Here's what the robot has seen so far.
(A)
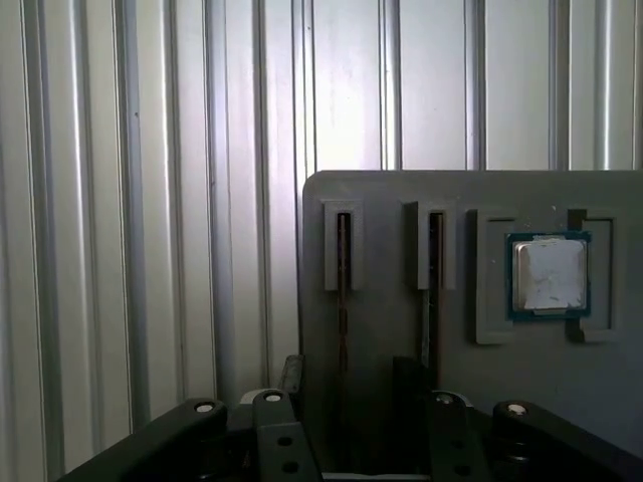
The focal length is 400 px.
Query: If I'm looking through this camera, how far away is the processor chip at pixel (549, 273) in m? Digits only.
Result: 0.165
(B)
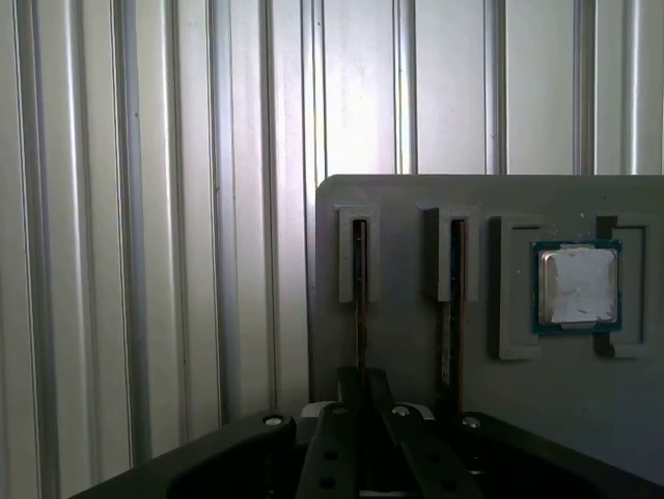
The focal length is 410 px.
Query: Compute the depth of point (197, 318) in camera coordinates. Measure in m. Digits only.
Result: 0.176
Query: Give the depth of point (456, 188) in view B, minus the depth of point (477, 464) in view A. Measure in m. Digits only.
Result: 0.091
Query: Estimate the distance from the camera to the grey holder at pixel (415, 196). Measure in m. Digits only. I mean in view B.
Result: 0.166
